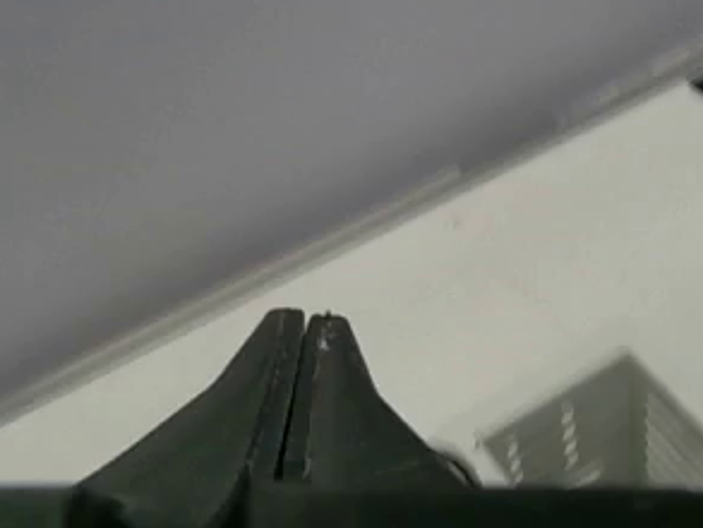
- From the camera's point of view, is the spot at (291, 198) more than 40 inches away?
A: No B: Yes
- A: No
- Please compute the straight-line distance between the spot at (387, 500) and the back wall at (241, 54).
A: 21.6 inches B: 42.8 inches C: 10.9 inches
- A: 21.6 inches
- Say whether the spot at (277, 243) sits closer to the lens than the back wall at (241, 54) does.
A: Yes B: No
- B: No
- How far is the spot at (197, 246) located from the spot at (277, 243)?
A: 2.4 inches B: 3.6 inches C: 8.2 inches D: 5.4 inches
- A: 2.4 inches
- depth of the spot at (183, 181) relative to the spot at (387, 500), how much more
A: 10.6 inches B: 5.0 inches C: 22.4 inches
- C: 22.4 inches
